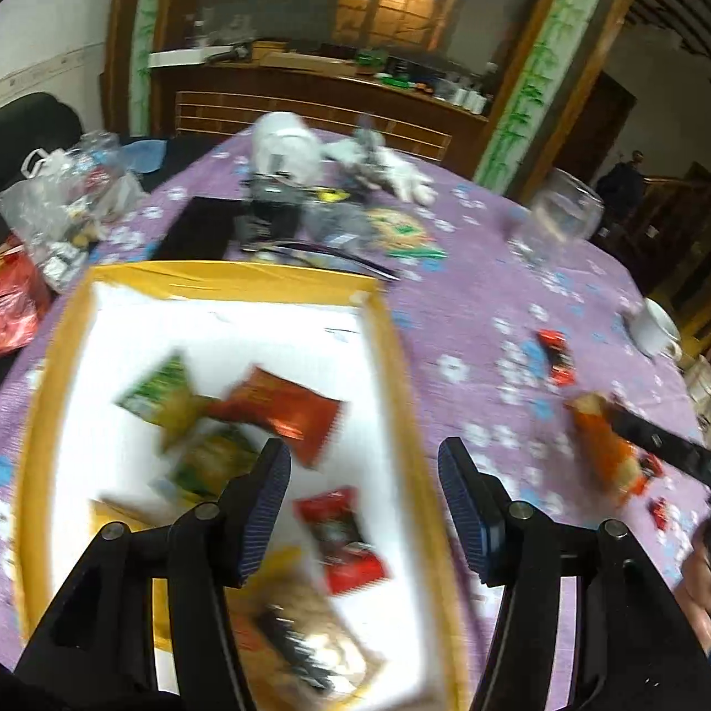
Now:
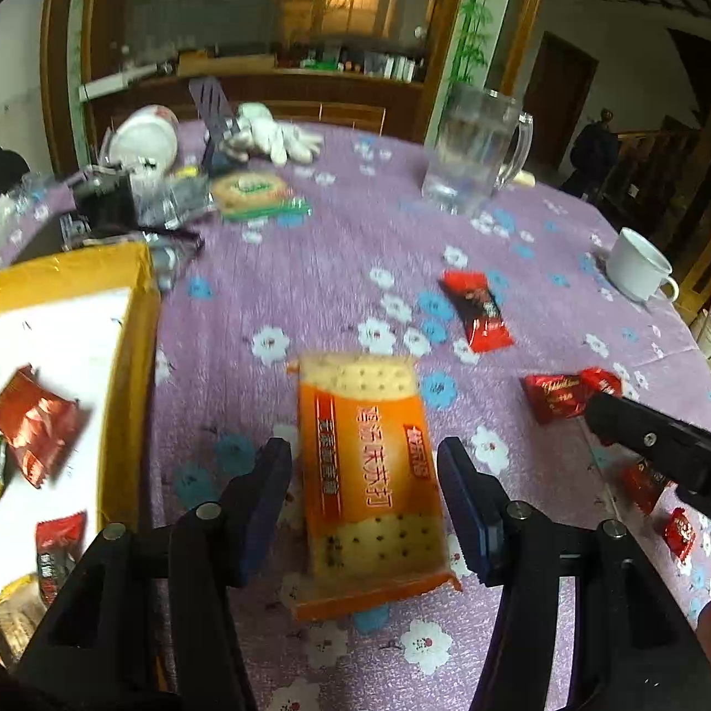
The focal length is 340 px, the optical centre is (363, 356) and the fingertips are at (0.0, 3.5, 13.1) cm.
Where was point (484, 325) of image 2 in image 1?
[563, 369]
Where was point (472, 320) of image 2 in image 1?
[554, 364]
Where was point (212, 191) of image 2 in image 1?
[374, 225]
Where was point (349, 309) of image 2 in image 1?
[489, 348]
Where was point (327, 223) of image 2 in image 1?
[457, 270]
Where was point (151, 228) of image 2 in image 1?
[336, 251]
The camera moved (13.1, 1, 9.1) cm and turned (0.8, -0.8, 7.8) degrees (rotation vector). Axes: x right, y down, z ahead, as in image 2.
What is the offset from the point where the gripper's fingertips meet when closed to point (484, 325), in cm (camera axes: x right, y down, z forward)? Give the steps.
In image 1: (563, 369)
Lens distortion: too large to triangulate
Depth by eye ≈ 21.7 cm
Right of the camera ≈ 8.2 cm
Down from the camera ≈ -2.1 cm
From the fingertips = (right, down, depth) - fingertips = (8.2, -2.1, 21.7) - (0.0, 3.5, 13.1) = (8.2, -5.6, 8.6) cm
Between the fingers? no
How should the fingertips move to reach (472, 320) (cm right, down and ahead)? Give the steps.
In image 1: (554, 364)
Lens distortion: too large to triangulate
Depth by eye ≈ 21.9 cm
Right of the camera ≈ 7.3 cm
Down from the camera ≈ -2.4 cm
From the fingertips = (right, down, depth) - fingertips = (7.3, -2.4, 21.9) - (0.0, 3.5, 13.1) = (7.3, -5.9, 8.8) cm
Between the fingers? no
